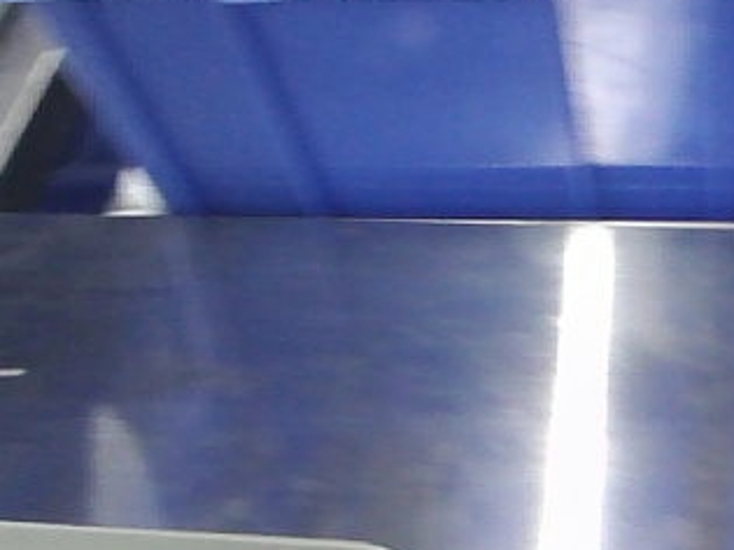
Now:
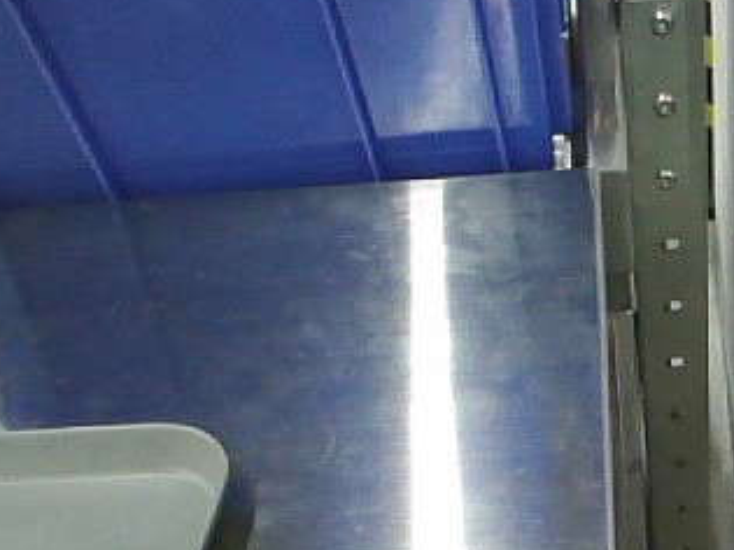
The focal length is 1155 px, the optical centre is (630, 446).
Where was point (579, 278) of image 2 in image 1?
out of view
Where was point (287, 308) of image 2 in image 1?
[500, 386]
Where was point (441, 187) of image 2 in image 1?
[657, 241]
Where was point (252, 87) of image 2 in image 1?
[474, 121]
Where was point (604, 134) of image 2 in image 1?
out of view
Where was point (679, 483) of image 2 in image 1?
out of view
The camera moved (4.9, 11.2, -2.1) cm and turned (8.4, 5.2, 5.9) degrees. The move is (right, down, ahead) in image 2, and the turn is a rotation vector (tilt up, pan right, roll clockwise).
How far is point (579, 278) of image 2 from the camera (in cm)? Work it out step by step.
Match in image 1: out of view, so can't triangulate
Depth ≈ 49.6 cm
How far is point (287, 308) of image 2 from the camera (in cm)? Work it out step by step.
Match in image 1: (500, 386)
Lens distortion: small
Corrected for the turn = (500, 386) rotated by (-8.4, -5.2, -5.9) degrees = (395, 575)
Disparity in y = 575 - 308 = 267 px
Pixels from centre = 575 - 446 = 129 px
Depth = (focal length * move down - pixels from centre * move ahead) / disparity = (1155 * 11.2 - 129 * (-2.1)) / 267 = (12936 - (-270.9)) / 267 = 13206.9 / 267 = 49.5 cm
